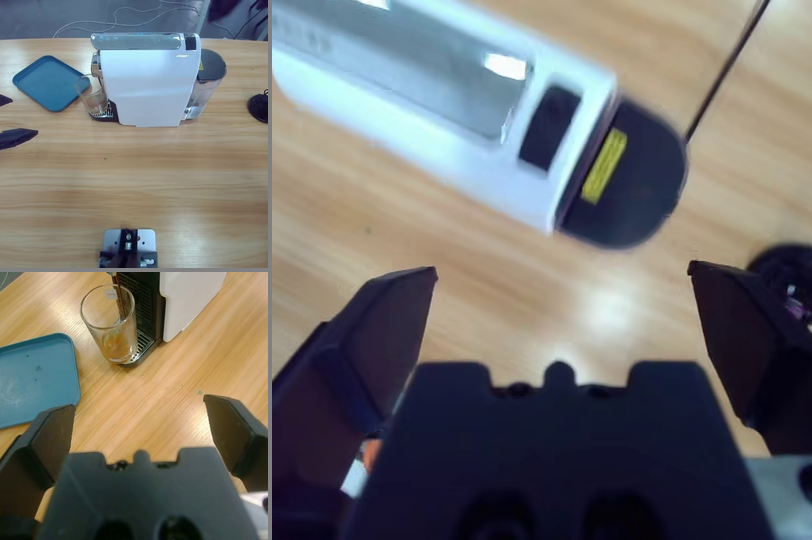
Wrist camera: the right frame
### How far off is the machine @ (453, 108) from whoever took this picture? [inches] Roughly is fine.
7 in from the camera.

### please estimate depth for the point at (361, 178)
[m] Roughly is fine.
0.42 m from the camera.

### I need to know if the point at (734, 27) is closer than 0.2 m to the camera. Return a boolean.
False

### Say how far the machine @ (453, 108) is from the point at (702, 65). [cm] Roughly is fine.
The distance is about 32 cm.

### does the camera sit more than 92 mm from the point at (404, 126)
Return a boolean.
True

